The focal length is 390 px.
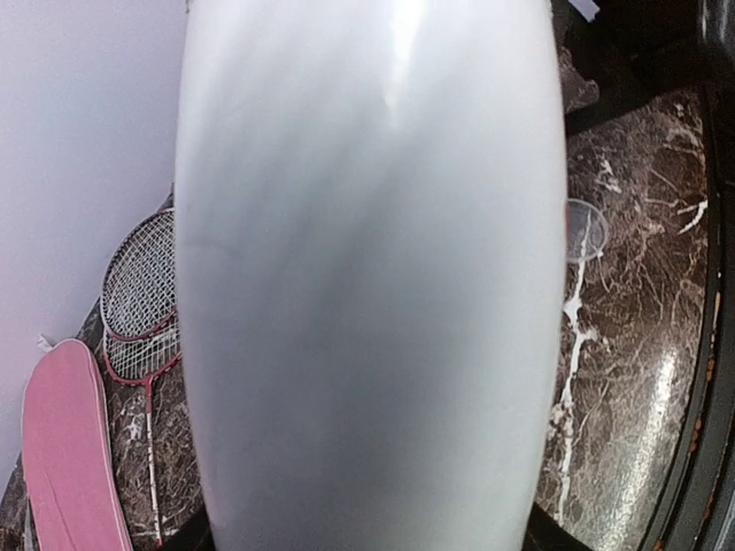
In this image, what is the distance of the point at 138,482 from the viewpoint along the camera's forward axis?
33.2 centimetres

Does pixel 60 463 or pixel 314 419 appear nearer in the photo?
pixel 314 419

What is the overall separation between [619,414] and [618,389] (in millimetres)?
19

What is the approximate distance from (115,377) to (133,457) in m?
0.112

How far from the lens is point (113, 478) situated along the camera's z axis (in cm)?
33.8

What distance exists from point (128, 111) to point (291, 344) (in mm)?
643

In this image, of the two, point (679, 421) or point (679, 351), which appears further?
point (679, 351)

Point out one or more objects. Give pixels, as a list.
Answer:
- tube (368, 287)

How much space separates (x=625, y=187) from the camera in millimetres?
306

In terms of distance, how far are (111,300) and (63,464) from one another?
0.799ft

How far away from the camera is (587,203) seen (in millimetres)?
315

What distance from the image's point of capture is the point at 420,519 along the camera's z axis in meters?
0.050

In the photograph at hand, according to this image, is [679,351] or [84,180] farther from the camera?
[84,180]

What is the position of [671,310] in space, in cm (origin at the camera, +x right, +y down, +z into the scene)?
(24.5, 2.6, 24.0)

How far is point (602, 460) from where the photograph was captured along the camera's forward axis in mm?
213

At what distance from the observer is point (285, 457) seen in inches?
2.03

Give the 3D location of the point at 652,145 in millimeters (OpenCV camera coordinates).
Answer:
(307, -137, 315)

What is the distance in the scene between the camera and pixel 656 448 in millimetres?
200
